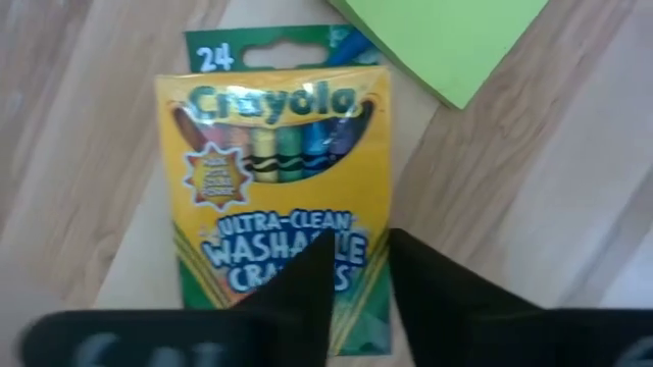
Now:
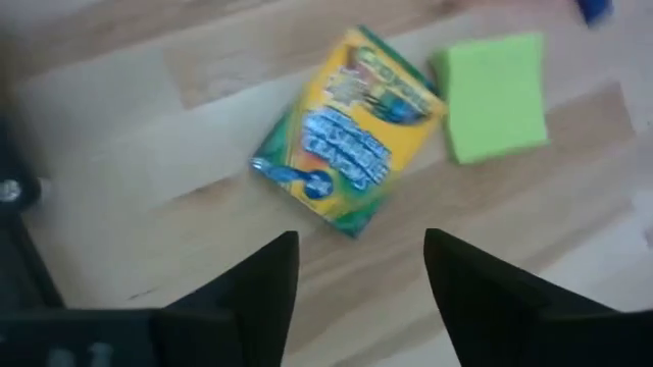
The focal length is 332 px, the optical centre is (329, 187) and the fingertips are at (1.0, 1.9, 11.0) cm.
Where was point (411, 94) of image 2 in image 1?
[312, 102]
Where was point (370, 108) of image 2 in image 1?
[273, 177]
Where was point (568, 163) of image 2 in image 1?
out of view
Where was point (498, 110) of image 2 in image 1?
out of view
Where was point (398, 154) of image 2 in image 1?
[364, 209]
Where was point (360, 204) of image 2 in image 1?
[362, 303]
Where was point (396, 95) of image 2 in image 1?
[295, 124]
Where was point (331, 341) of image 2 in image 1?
out of view
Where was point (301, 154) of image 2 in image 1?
[240, 300]
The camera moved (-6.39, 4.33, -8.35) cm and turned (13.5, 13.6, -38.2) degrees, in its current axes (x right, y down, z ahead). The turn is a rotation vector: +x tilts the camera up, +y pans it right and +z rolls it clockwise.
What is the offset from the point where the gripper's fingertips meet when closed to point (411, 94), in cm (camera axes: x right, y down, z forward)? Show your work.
Match in image 1: (312, 102)
Lens distortion: small
With the camera's turn undone = (312, 102) rotated by (-13.5, -13.6, 38.2) degrees = (270, 158)
Disparity in x = 270 - 411 = -141 px
Pixels from centre = 270 - 329 = -59 px
Depth = (focal length × move right - pixels from centre × move ahead) / disparity = (332 × (-6.39) - (-59) × (-8.35)) / (-141) = (-2121.48 - 492.65) / (-141) = -2614.13 / (-141) = 18.5 cm
Right of the camera = (x - centre x) × depth / focal length = (411 - 329) × 18.5 / 332 = 4.6 cm
Down from the camera = (y - centre y) × depth / focal length = (94 - 187) × 18.5 / 332 = -5.2 cm
Offset = (right, down, depth) - fingertips = (4.6, -5.2, 18.5) - (1.0, 1.9, 11.0) = (3.6, -7.1, 7.5) cm
Between the fingers? no
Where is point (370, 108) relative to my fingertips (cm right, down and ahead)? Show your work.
Match in image 1: (273, 177)
Lens distortion: small
With the camera's turn undone = (273, 177) rotated by (-13.5, -13.6, 38.2) degrees = (186, 190)
Disparity in x = 186 - 370 = -184 px
Pixels from centre = 186 - 329 = -143 px
Depth = (focal length × move right - pixels from centre × move ahead) / disparity = (332 × (-6.39) - (-143) × (-8.35)) / (-184) = (-2121.48 - 1194.05) / (-184) = -3315.53 / (-184) = 18.0 cm
Right of the camera = (x - centre x) × depth / focal length = (370 - 329) × 18.0 / 332 = 2.2 cm
Down from the camera = (y - centre y) × depth / focal length = (108 - 187) × 18.0 / 332 = -4.3 cm
Offset = (right, down, depth) - fingertips = (2.2, -4.3, 18.0) - (1.0, 1.9, 11.0) = (1.2, -6.2, 7.0) cm
Between the fingers? no
